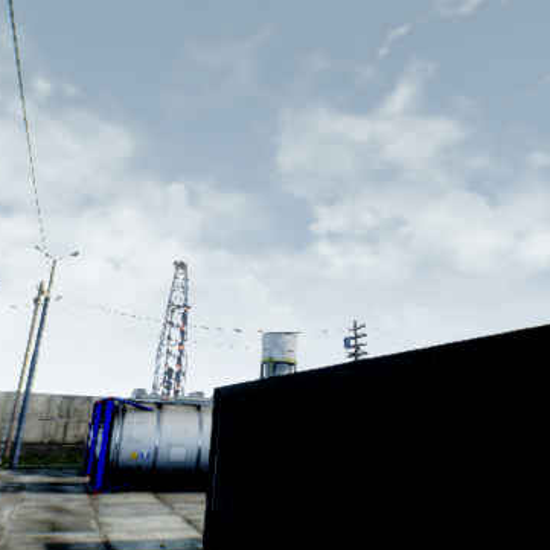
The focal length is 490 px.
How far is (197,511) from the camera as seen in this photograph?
13.9 meters

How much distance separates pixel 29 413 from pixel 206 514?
25.0 metres

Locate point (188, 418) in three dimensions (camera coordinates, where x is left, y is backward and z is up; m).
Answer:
(3.22, -17.97, -5.10)

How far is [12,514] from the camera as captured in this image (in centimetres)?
1231

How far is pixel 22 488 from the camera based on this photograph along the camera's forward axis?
54.8 ft

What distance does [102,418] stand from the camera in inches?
733

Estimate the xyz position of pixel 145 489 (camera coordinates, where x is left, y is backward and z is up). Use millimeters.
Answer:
(4626, -17628, -7467)

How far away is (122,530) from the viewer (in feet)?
36.1

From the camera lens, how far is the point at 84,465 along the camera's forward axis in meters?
23.0

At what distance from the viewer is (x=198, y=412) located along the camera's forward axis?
1834 centimetres

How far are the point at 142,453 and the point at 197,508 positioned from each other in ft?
11.5

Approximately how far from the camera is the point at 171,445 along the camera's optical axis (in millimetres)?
17341

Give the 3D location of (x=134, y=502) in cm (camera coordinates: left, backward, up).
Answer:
(423, -1493, -668)

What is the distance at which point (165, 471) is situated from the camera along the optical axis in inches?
678

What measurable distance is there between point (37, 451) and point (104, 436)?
1707 centimetres
